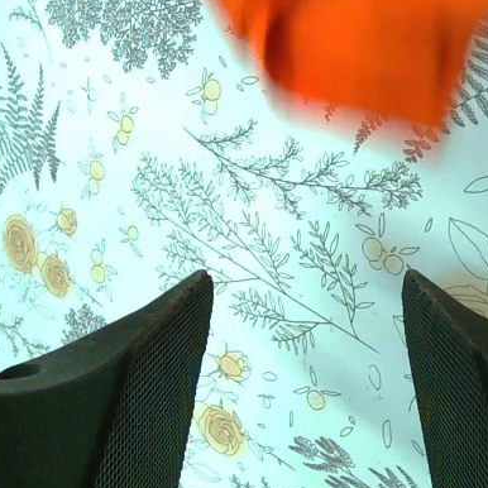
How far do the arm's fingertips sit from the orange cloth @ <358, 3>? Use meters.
0.109 m in a straight line.
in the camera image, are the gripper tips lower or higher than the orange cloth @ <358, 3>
In the camera image, the gripper tips appear lower than the orange cloth @ <358, 3>.
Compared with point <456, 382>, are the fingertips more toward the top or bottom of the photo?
The fingertips are closer to the top edge than point <456, 382>.
